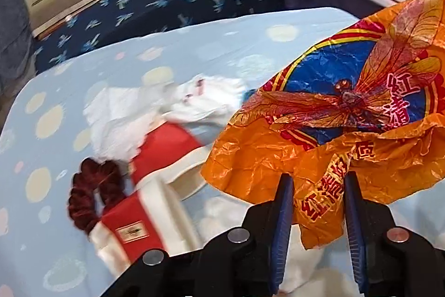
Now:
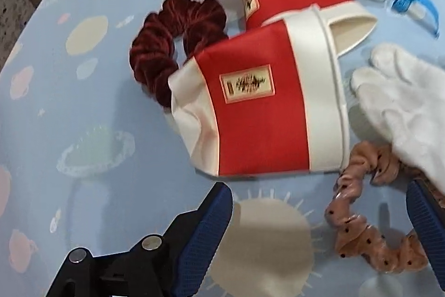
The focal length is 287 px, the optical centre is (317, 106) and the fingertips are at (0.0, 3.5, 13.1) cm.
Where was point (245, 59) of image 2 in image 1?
[126, 218]
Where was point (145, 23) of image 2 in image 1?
[72, 184]
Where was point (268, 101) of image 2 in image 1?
[145, 240]
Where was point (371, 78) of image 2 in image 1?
[218, 205]
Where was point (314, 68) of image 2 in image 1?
[160, 220]
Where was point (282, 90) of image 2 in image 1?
[150, 234]
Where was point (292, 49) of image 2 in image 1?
[146, 211]
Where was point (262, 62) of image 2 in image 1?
[136, 219]
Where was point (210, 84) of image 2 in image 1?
[114, 233]
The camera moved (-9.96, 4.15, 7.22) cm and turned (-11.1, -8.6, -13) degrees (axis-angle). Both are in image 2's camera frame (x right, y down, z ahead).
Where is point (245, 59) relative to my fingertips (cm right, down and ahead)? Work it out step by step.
Same point in image 1: (126, 218)
Lens distortion: too large to triangulate
Depth ≈ 13.8 cm
Right of the camera = (x - centre x) · depth / focal length = (245 - 317) · 13.8 / 287 = -3.5 cm
Down from the camera = (y - centre y) · depth / focal length = (59 - 106) · 13.8 / 287 = -2.3 cm
Offset = (right, down, depth) - fingertips = (-3.5, -2.3, 13.8) - (0.0, 3.5, 13.1) = (-3.5, -5.8, 0.7) cm
Between the fingers? no
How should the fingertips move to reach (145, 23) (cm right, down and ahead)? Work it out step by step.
Same point in image 1: (72, 184)
Lens distortion: too large to triangulate
Depth ≈ 17.8 cm
Right of the camera ≈ -12.7 cm
Down from the camera ≈ -6.1 cm
Offset = (right, down, depth) - fingertips = (-12.7, -6.1, 17.8) - (0.0, 3.5, 13.1) = (-12.7, -9.6, 4.7) cm
Between the fingers? no
